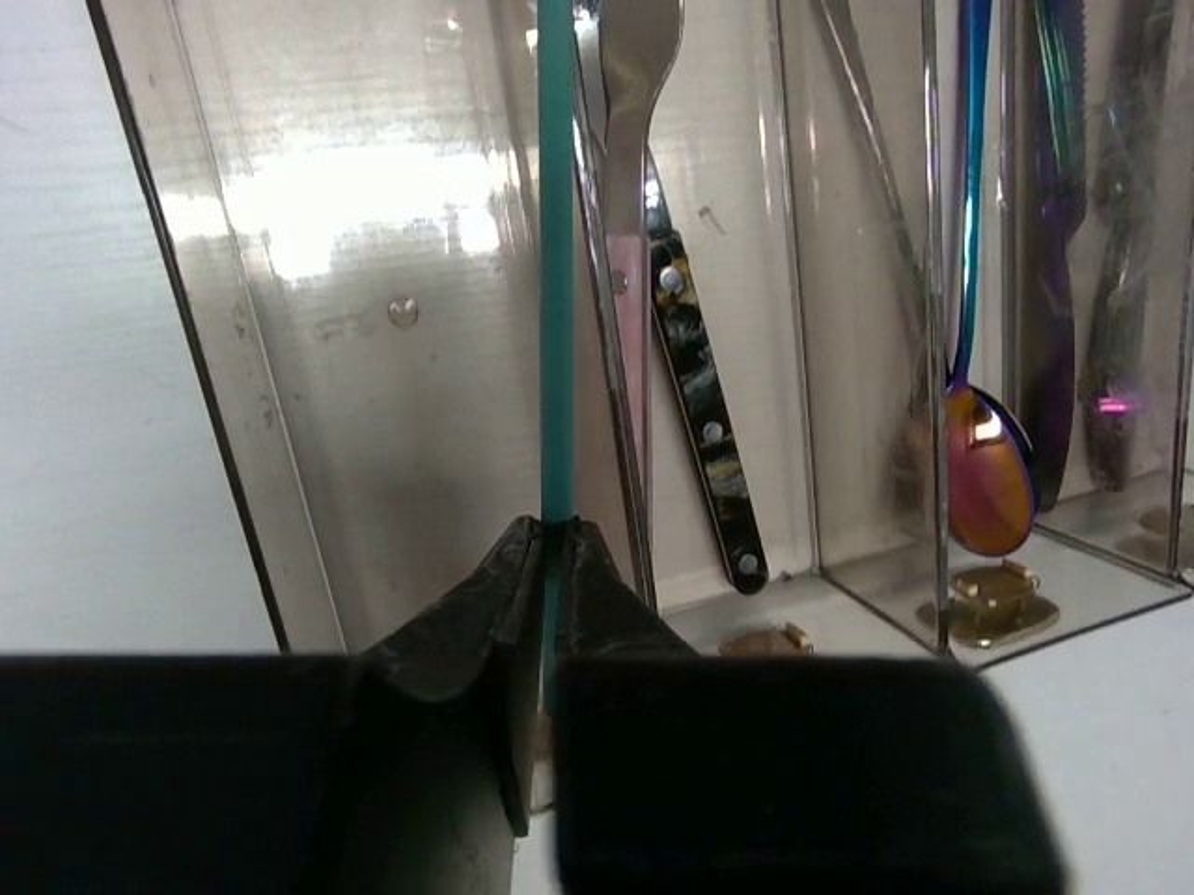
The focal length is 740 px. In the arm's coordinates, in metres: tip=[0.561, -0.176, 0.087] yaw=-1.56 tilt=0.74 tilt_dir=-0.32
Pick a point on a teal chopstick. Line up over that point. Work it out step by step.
Teal chopstick: at (556, 364)
Spot straight below the gripper: (500, 470)
Offset right in the image ≈ -0.003 m
Offset up in the image ≈ 0.036 m
Image right, in the arm's axes = (cos(yaw), sin(yaw)) = (cos(-1.56), sin(-1.56)) = (0.011, -1.000)
Image up, in the arm's axes = (-sin(yaw), cos(yaw)) = (1.000, 0.011)
Move = offset right × image right + offset up × image up = -0.003 × (0.011, -1.000) + 0.036 × (1.000, 0.011) = (0.036, 0.003) m
Goal = tip + move = (0.561, -0.176) + (0.036, 0.003) = (0.597, -0.173) m
Length of the move = √(0.036² + 0.003²) = 0.036 m
Lined up to begin with (within 0.02 m)? 0.036 ≥ 0.02, so no
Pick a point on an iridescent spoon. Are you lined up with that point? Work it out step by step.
Iridescent spoon: at (989, 452)
Spot straight below the gripper: (500, 470)
Offset right in the image ≈ 0.152 m
Offset up in the image ≈ 0.002 m
Image right, in the arm's axes = (cos(yaw), sin(yaw)) = (cos(-1.56), sin(-1.56)) = (0.011, -1.000)
Image up, in the arm's axes = (-sin(yaw), cos(yaw)) = (1.000, 0.011)
Move = offset right × image right + offset up × image up = 0.152 × (0.011, -1.000) + 0.002 × (1.000, 0.011) = (0.004, -0.152) m
Goal = tip + move = (0.561, -0.176) + (0.004, -0.152) = (0.565, -0.328) m
Length of the move = √(0.004² + (-0.152)²) = 0.152 m
Lined up (within 0.02 m)? 0.152 ≥ 0.02, so no
